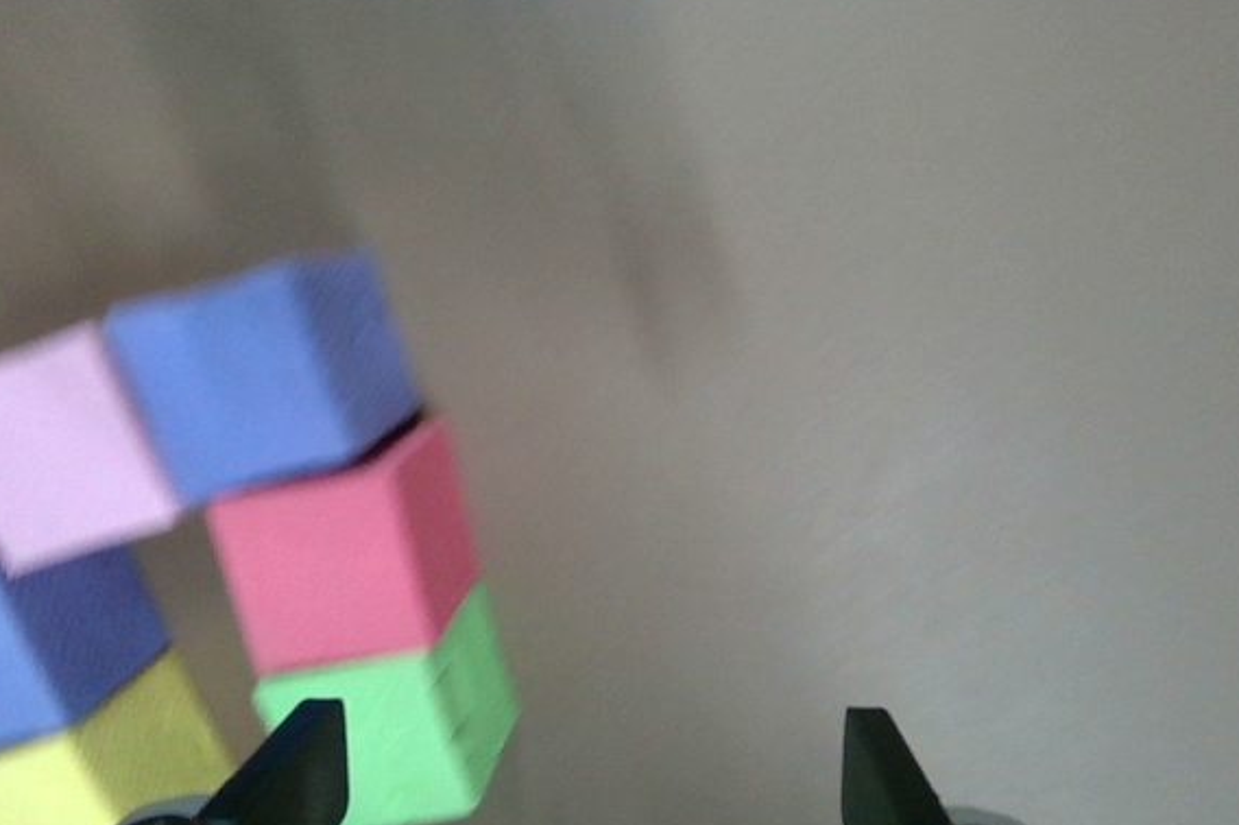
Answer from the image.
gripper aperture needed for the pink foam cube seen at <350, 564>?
7.9 centimetres

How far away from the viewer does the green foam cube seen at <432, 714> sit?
26.7 centimetres

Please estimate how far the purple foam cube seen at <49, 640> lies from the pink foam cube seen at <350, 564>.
11.5 centimetres

